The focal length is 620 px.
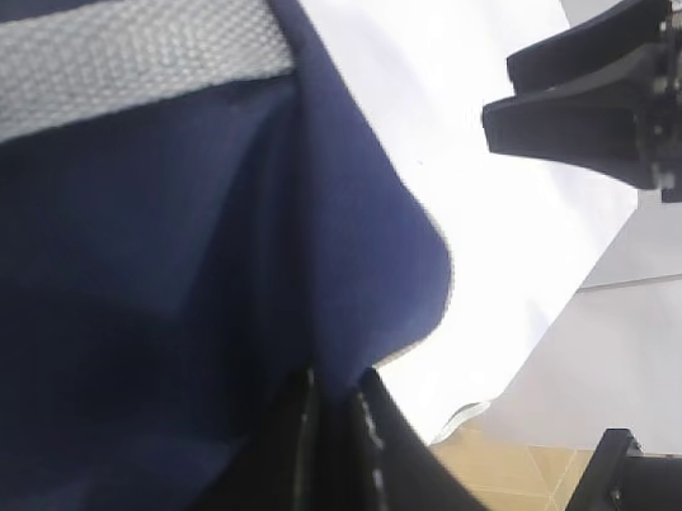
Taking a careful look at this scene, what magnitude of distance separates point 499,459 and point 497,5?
4.352ft

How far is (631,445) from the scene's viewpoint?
636 millimetres

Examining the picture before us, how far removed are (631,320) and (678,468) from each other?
0.579 meters

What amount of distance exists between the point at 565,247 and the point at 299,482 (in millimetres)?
593

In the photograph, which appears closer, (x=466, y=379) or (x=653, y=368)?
(x=466, y=379)

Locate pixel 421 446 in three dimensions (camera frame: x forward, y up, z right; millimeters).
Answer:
(89, -27, 11)

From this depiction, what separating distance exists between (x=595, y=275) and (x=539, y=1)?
22.81 inches

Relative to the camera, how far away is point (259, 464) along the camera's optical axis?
8.3cm

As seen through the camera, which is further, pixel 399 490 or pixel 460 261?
pixel 460 261

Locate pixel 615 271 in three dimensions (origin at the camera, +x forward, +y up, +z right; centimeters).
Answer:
(108.9, -2.8, 46.8)

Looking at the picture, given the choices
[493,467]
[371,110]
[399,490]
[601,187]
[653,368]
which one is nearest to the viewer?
[399,490]

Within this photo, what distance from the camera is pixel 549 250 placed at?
0.606m

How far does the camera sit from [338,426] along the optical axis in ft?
0.334

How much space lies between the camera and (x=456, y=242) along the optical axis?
0.511 metres

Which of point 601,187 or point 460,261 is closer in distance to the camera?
point 460,261

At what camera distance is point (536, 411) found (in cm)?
138.9

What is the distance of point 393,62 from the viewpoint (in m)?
0.497

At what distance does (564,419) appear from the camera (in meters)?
1.348

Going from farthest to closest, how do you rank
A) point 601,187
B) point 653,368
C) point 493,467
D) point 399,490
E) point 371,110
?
point 493,467, point 653,368, point 601,187, point 371,110, point 399,490

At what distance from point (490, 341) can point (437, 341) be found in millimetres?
67

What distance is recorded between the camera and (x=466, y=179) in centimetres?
53.7

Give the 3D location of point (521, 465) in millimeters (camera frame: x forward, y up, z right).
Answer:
(1713, -567, 484)

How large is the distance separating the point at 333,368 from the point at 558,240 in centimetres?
55.7
